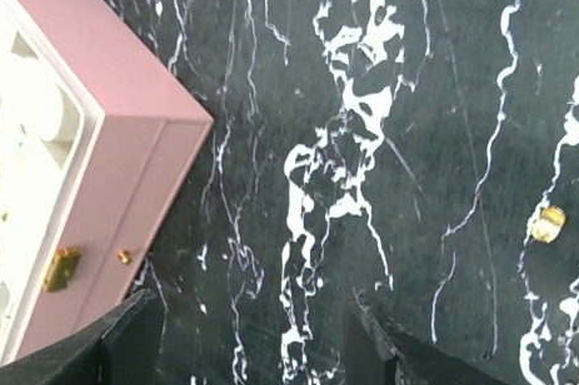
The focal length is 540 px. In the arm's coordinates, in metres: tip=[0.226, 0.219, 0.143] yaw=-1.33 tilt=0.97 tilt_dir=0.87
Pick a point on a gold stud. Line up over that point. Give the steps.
Gold stud: at (545, 228)
Where the gripper would land: (441, 246)
Offset right in the picture ≈ 0.044 m
Offset up in the picture ≈ 0.013 m
Picture right, in the arm's axes = (cos(yaw), sin(yaw)) = (cos(-1.33), sin(-1.33)) = (0.238, -0.971)
Picture up, in the arm's axes = (-sin(yaw), cos(yaw)) = (0.971, 0.238)
Move = offset right × picture right + offset up × picture up = 0.044 × (0.238, -0.971) + 0.013 × (0.971, 0.238) = (0.023, -0.040) m
Goal = tip + move = (0.226, 0.219) + (0.023, -0.040) = (0.249, 0.179) m
Distance to move = √(0.023² + (-0.040)²) = 0.046 m
Already lined up (within 0.02 m)? 0.046 ≥ 0.02, so no
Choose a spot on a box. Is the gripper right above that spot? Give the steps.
Box: at (26, 126)
Where the gripper would land: (441, 246)
Offset right in the picture ≈ -0.209 m
Offset up in the picture ≈ 0.060 m
Picture right, in the arm's axes = (cos(yaw), sin(yaw)) = (cos(-1.33), sin(-1.33)) = (0.238, -0.971)
Picture up, in the arm's axes = (-sin(yaw), cos(yaw)) = (0.971, 0.238)
Move = offset right × picture right + offset up × picture up = -0.209 × (0.238, -0.971) + 0.060 × (0.971, 0.238) = (0.009, 0.217) m
Goal = tip + move = (0.226, 0.219) + (0.009, 0.217) = (0.235, 0.436) m
Distance to move = √(0.009² + 0.217²) = 0.217 m
Lined up (within 0.02 m)? 0.217 ≥ 0.02, so no
